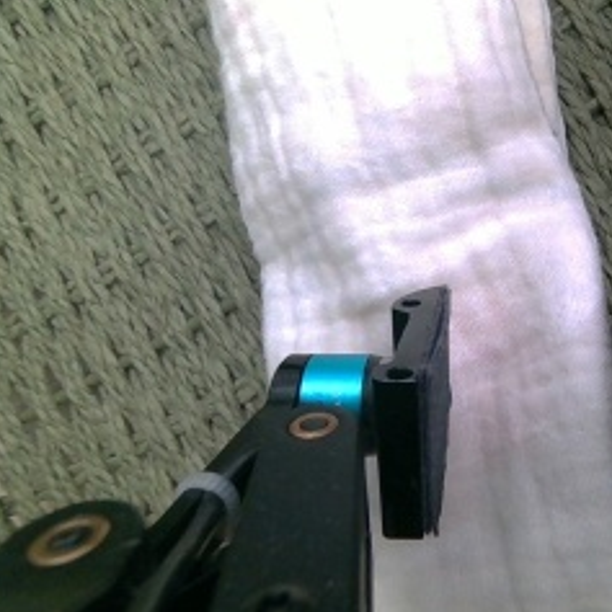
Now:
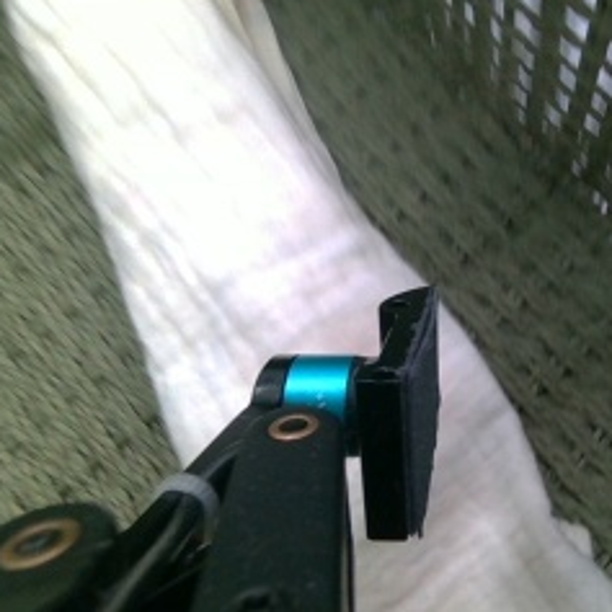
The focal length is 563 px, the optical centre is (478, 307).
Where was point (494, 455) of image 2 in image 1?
out of view
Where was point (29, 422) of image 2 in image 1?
[130, 258]
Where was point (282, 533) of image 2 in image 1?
on the gripper
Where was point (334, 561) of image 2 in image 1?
on the gripper
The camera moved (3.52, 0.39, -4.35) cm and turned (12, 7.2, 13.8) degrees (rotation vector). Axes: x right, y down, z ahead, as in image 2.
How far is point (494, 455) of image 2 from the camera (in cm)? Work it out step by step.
Same point in image 1: out of view, so can't triangulate
Depth ≈ 16.7 cm
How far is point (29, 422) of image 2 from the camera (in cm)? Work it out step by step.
Same point in image 1: (130, 258)
Lens distortion: small
Corrected for the turn = (130, 258) rotated by (-12, -7.2, -13.8) degrees = (28, 480)
Shift in y = 480 - 422 = 58 px
Pixels from centre = 480 - 307 = 173 px
Depth = (focal length · move down - pixels from centre · move ahead) / shift = (563 · 0.39 - 173 · (-4.35)) / 58 = (219.57 - (-752.55)) / 58 = 972.12 / 58 = 16.8 cm
